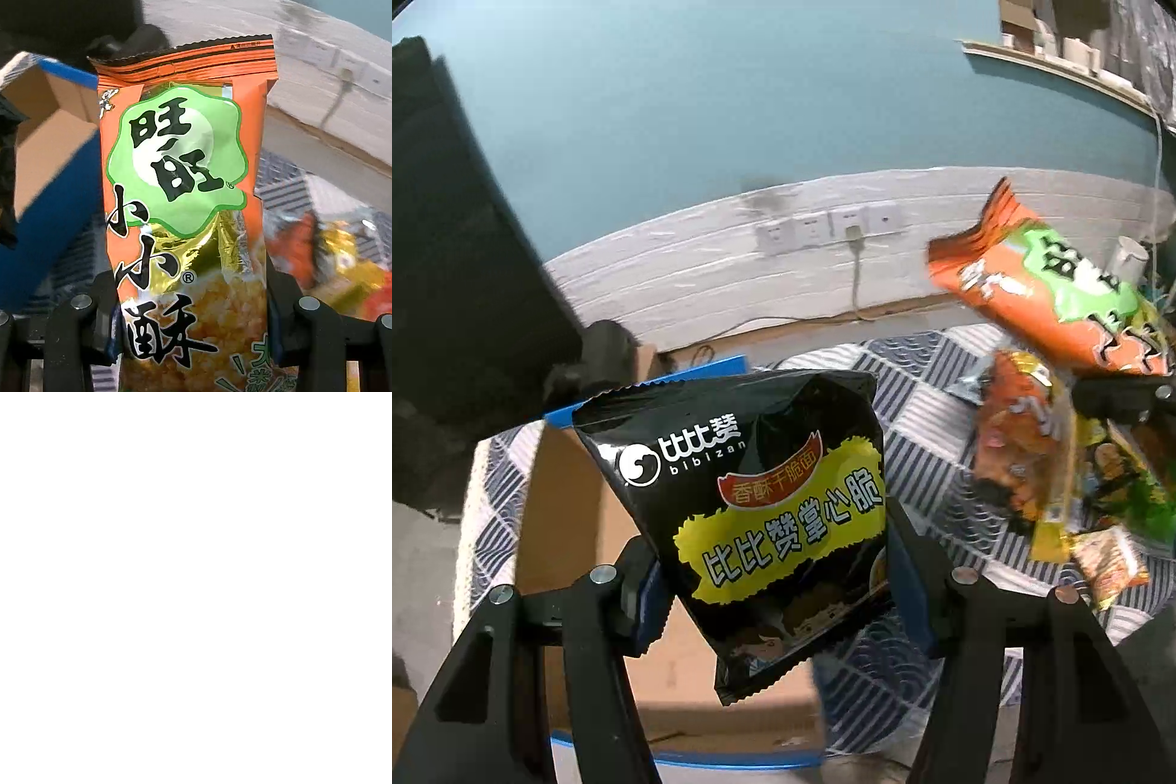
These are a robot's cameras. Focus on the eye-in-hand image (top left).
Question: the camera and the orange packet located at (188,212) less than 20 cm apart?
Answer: yes

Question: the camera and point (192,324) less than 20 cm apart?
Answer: yes

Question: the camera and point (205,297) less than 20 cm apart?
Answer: yes

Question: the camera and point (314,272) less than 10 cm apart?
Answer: no

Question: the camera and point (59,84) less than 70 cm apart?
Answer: yes

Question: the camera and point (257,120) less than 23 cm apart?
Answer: yes

